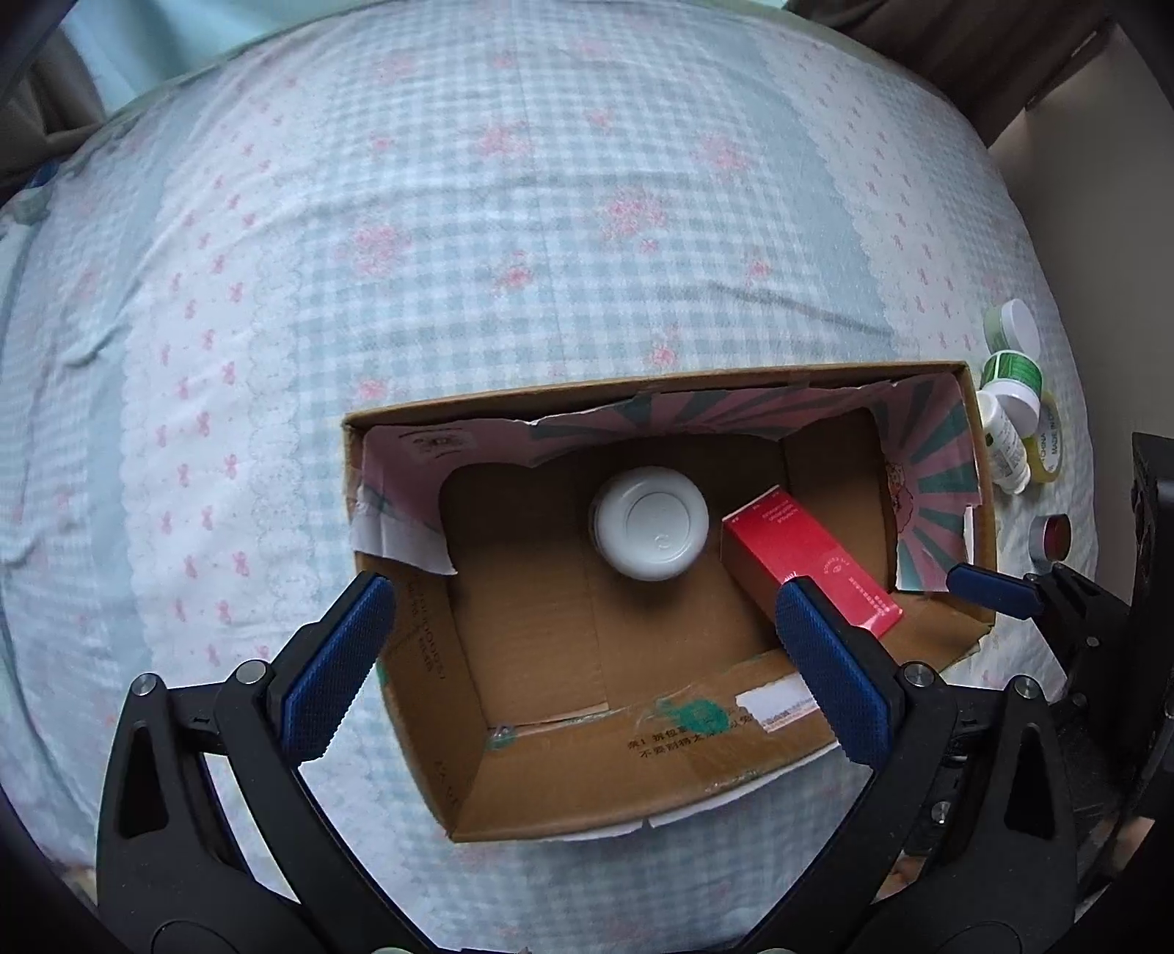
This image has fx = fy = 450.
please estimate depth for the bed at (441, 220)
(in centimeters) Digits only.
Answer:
25.1
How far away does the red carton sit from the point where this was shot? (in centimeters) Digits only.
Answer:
20.0
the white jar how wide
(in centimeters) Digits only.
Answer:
5.6
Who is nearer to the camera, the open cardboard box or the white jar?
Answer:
open cardboard box
